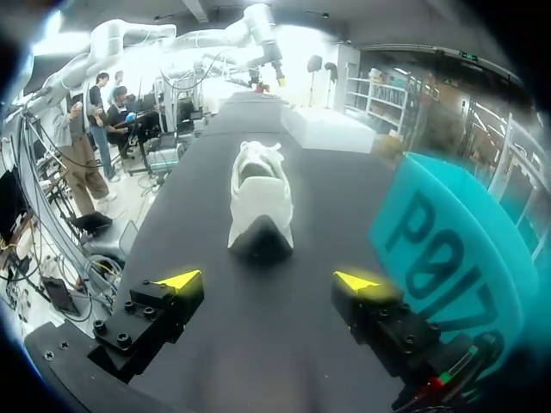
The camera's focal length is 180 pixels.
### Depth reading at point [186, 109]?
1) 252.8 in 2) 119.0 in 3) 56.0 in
2

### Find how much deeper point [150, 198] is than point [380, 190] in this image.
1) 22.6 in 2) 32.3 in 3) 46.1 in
3

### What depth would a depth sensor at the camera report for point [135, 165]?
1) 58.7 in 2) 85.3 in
2

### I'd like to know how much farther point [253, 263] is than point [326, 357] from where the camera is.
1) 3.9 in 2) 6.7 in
1

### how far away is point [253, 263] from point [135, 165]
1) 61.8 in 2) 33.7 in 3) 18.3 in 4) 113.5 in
4

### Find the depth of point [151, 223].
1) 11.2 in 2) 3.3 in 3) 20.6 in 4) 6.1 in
1

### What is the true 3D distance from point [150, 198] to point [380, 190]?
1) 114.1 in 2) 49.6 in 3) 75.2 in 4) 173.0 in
3

